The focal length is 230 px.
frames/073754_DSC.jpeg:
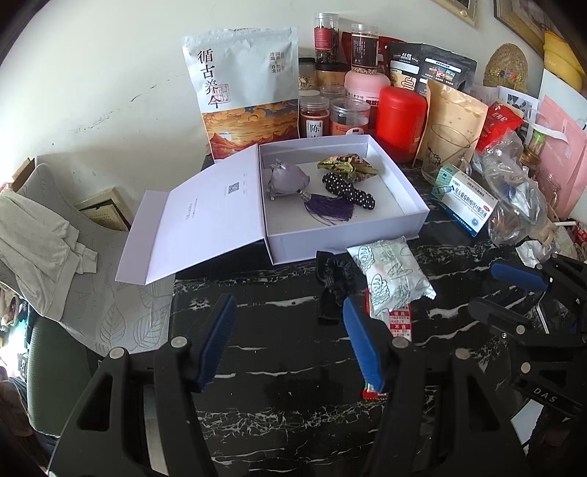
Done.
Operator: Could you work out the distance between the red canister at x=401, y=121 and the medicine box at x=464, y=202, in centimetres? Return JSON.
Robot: {"answer_cm": 19.4}
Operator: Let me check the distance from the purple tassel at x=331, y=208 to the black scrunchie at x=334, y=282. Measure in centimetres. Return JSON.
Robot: {"answer_cm": 12.9}
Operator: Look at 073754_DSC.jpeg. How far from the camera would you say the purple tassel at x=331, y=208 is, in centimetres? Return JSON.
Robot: {"answer_cm": 34.8}
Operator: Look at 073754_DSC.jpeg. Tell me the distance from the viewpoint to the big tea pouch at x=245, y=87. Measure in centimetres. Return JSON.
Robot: {"answer_cm": 32.4}
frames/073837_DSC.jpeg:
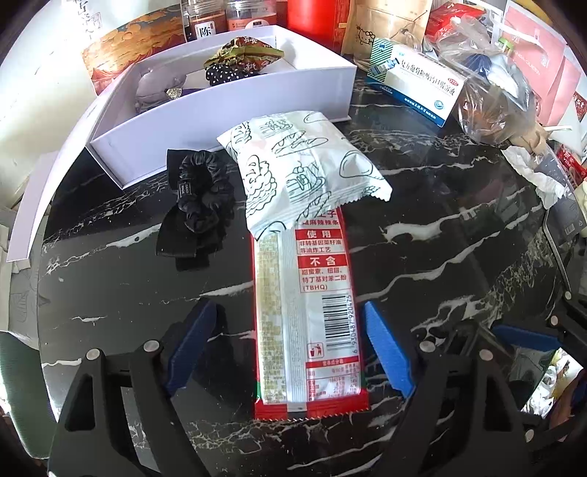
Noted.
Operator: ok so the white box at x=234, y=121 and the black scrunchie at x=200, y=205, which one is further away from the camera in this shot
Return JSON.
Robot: {"answer": "white box"}
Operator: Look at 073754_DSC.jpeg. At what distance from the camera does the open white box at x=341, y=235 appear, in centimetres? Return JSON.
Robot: {"answer_cm": 27.7}
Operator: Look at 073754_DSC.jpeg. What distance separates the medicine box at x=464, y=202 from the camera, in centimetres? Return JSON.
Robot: {"answer_cm": 30.0}
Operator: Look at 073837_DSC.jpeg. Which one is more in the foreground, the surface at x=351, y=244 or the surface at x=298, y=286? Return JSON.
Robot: {"answer": "surface at x=298, y=286"}
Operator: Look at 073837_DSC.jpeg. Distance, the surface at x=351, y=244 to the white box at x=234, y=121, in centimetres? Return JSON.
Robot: {"answer_cm": 12.8}
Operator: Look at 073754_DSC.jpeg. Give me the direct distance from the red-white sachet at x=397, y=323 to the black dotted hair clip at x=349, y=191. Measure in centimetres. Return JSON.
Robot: {"answer_cm": 21.3}
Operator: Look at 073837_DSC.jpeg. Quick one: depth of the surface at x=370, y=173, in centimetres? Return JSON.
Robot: {"answer_cm": 11.9}
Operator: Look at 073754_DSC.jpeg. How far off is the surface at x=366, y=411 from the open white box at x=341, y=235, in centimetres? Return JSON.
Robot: {"answer_cm": 21.5}
